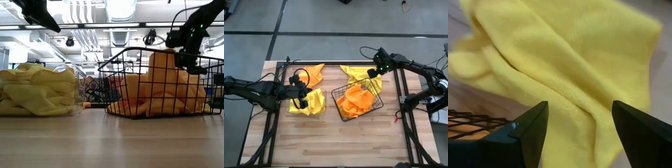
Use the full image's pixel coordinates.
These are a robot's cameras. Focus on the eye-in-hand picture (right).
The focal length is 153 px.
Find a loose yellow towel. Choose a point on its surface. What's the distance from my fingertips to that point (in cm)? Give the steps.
Where the fingertips would meet: at (584, 108), depth ≈ 10.9 cm
Loose yellow towel: at (575, 55), depth ≈ 17.6 cm
Forward = object depth − fingertip depth = 17.6 − 10.9 = 6.7 cm
Right of the fingertips ≈ -0.4 cm
Down from the fingertips ≈ -4.9 cm
Straight-line distance = √(forward² + right² + down²) = √(6.7² + (-0.4)² + (-4.9)²) = 8.3 cm
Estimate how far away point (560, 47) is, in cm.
17.9
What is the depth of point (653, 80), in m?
0.181
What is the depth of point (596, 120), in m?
0.167
